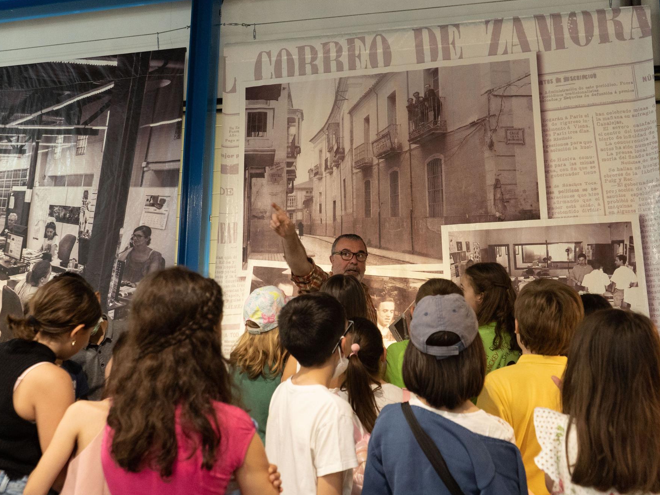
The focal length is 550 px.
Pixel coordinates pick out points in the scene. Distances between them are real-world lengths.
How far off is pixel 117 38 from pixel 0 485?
13.0ft

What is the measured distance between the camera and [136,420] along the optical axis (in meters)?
1.10

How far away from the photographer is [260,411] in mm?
2018

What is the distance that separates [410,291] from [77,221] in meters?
2.58

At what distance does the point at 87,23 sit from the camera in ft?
15.1

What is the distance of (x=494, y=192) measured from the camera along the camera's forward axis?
357cm

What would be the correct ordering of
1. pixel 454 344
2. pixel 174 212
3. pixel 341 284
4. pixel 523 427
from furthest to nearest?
pixel 174 212, pixel 341 284, pixel 523 427, pixel 454 344

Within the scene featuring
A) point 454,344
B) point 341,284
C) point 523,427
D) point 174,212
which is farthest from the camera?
point 174,212

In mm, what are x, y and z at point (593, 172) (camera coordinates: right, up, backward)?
(1651, 469, -3458)

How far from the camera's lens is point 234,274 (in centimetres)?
391

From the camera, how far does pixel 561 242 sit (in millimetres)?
3459

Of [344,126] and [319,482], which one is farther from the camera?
[344,126]

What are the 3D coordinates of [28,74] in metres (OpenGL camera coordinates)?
(-2.47, 1.41, -4.42)

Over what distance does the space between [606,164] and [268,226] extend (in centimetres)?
225

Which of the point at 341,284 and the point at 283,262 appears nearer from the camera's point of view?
the point at 341,284

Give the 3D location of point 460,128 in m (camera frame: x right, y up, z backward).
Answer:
(0.87, 0.79, -3.64)

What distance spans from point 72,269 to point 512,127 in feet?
10.9

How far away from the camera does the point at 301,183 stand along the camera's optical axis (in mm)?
3983

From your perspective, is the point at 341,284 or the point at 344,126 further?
the point at 344,126

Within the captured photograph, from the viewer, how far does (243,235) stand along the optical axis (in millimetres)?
3931

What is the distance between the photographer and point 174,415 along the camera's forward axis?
44.3 inches

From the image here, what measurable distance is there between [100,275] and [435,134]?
2.63 metres

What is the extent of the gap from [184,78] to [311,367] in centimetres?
326
